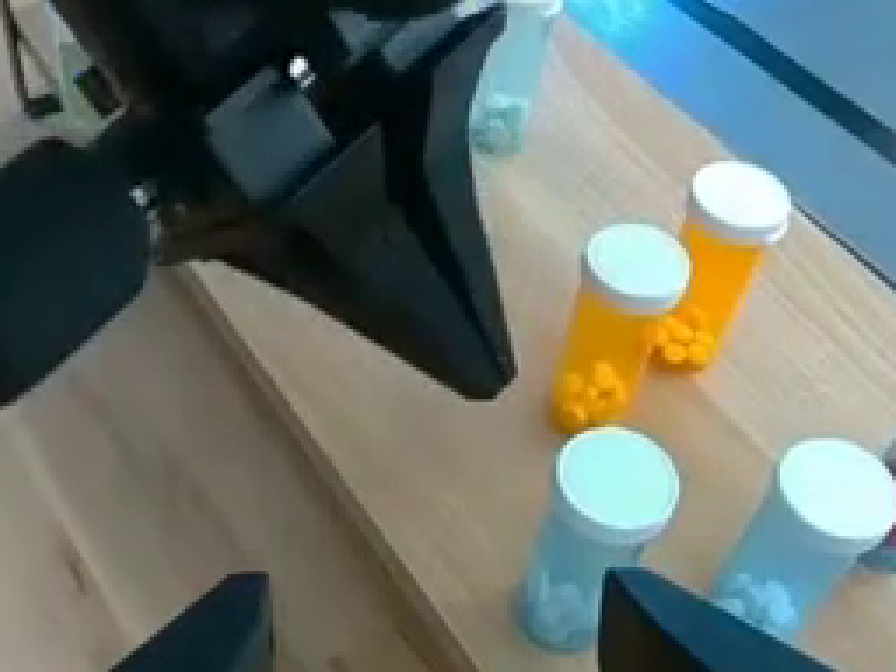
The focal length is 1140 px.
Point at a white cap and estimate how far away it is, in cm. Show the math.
Position in the image: (617, 484)
Opposite edges: (554, 486), (677, 486)
Size in the image = 677 - 554 = 123 px
Real size: about 2.6 cm
Depth = focal length * real size / size in the image = 1140 * 2.6 / 123 = 24.1 cm
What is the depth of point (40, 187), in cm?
19.8
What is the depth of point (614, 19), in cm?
205.6
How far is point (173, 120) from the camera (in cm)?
21.0
